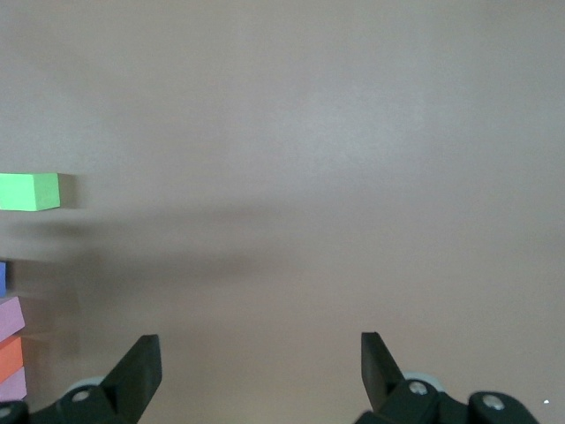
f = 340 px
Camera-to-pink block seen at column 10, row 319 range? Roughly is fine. 60 cm.
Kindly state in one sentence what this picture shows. The picture shows a mostly bare grey surface with a few coloured blocks at the left edge and black gripper fingers at the bottom.
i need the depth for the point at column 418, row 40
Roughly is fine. 56 cm.
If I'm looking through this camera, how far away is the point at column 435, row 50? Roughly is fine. 56 cm.
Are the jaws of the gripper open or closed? The jaws of the gripper are open.
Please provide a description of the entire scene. A plain, greyish surface fills most of the view, with soft shadows falling across its left side. Along the left edge are several coloured blocks: a green one set apart, and below it a blue one, an orange one and two pink ones, some of them cut off by the frame. Two dark gripper fingers extend into view at the bottom.
